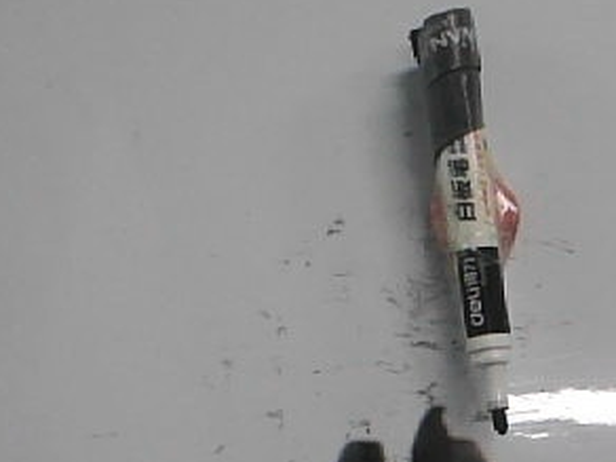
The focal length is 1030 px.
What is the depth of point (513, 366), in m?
0.343
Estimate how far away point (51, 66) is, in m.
0.362
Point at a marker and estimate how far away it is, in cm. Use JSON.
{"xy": [471, 197], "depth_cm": 32.8}
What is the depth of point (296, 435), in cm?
33.9
